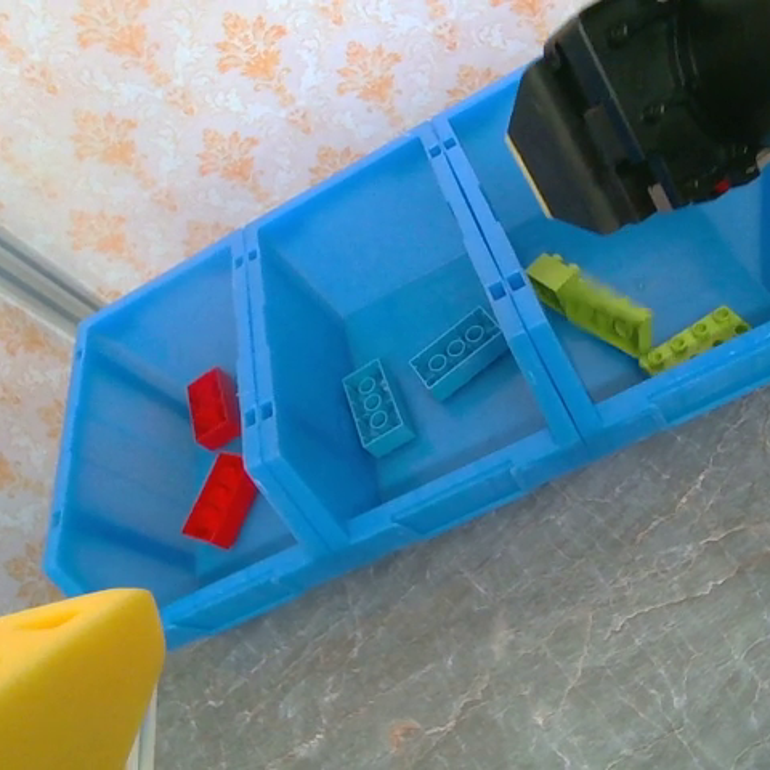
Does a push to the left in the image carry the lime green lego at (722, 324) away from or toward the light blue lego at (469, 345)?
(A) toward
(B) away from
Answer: (A) toward
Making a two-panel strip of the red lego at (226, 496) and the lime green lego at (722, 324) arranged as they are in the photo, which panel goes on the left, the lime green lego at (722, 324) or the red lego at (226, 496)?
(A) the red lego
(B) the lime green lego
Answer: (A) the red lego
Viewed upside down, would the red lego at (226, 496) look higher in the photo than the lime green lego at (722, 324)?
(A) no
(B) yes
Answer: (B) yes
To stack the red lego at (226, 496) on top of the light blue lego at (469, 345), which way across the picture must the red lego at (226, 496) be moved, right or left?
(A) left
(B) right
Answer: (B) right
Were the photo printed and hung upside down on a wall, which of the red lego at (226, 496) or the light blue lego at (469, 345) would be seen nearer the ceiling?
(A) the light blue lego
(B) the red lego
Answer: (B) the red lego
